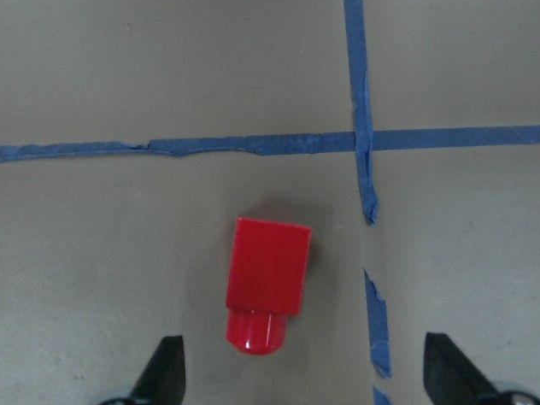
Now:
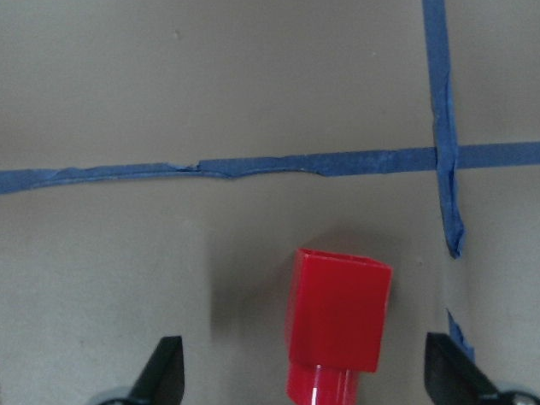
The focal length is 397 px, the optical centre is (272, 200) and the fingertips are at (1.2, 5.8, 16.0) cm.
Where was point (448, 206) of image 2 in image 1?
[364, 181]
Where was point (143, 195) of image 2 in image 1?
[98, 170]
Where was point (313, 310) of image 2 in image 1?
[247, 265]
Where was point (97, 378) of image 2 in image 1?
[58, 334]
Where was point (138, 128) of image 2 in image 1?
[94, 110]
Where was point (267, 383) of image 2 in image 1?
[212, 333]
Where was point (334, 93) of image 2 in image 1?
[268, 83]
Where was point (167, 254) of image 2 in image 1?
[121, 222]
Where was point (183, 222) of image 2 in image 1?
[135, 194]
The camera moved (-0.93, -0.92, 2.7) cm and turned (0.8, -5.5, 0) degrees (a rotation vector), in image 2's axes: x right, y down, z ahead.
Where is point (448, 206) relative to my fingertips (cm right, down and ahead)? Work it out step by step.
Same point in image 1: (364, 181)
Lens distortion: small
With the camera's turn undone = (364, 181) rotated by (-0.8, 5.5, 0) degrees = (405, 186)
Shift in x = 405 − 448 = -43 px
Pixels from centre = 405 − 272 = 133 px
Depth = (focal length × move right − pixels from centre × move ahead) / shift = (397 × (-0.93) − 133 × 2.7) / (-43) = (-369.21 − 359.1) / (-43) = -728.31 / (-43) = 16.9 cm
Right of the camera = (x − centre x) × depth / focal length = (448 − 272) × 16.9 / 397 = 7.5 cm
Down from the camera = (y − centre y) × depth / focal length = (206 − 200) × 16.9 / 397 = 0.3 cm
Offset = (right, down, depth) − fingertips = (7.5, 0.3, 16.9) − (1.2, 5.8, 16.0) = (6.3, -5.5, 0.9) cm
Between the fingers? no
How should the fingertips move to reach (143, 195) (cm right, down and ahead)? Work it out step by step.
Same point in image 1: (98, 170)
Lens distortion: small
With the camera's turn undone = (98, 170) rotated by (-0.8, 5.5, 0) degrees = (142, 177)
Shift in y = 177 − 195 = -18 px
Pixels from centre = 177 − 200 = -23 px
Depth = (focal length × move down − pixels from centre × move ahead) / shift = (397 × (-0.92) − (-23) × 2.7) / (-18) = (-365.24 − (-62.1)) / (-18) = -303.14 / (-18) = 16.8 cm
Right of the camera = (x − centre x) × depth / focal length = (143 − 272) × 16.8 / 397 = -5.5 cm
Down from the camera = (y − centre y) × depth / focal length = (195 − 200) × 16.8 / 397 = -0.2 cm
Offset = (right, down, depth) − fingertips = (-5.5, -0.2, 16.8) − (1.2, 5.8, 16.0) = (-6.7, -6.0, 0.8) cm
Between the fingers? no
